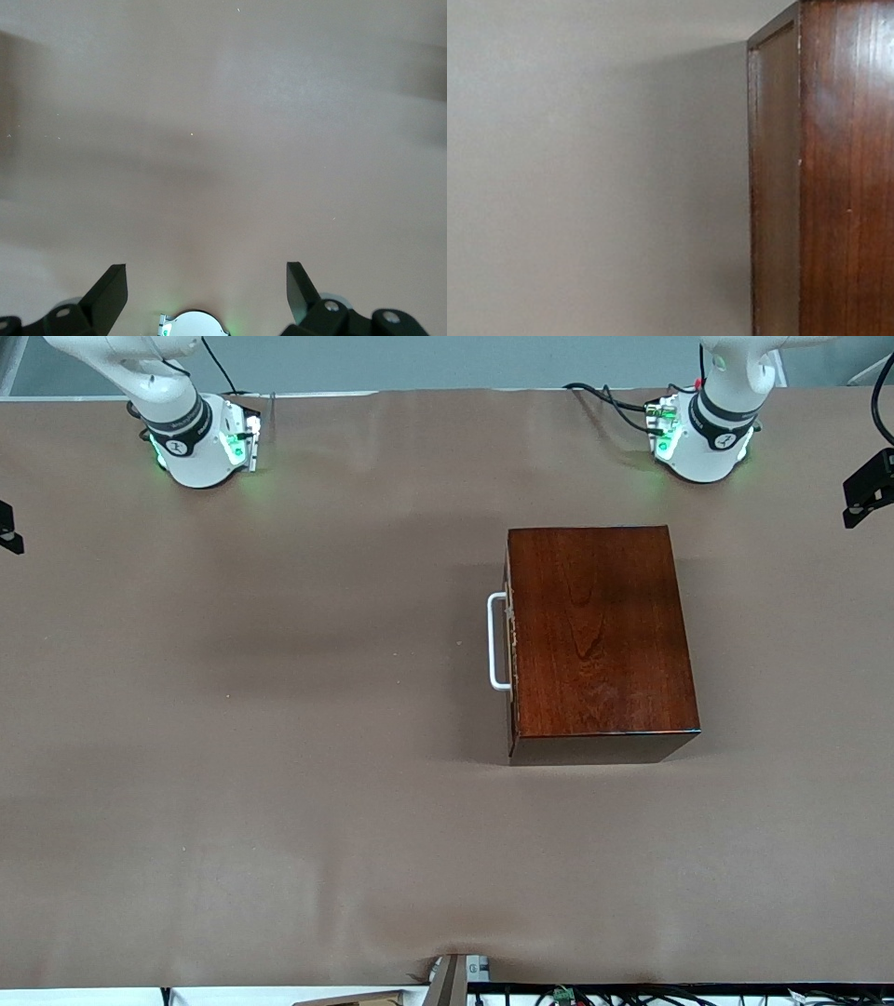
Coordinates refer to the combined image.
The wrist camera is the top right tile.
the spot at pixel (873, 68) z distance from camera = 16 in
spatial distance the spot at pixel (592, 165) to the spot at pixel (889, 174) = 13 in
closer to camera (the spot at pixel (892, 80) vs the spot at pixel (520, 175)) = the spot at pixel (892, 80)
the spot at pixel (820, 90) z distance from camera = 16 in
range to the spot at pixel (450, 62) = 24 in
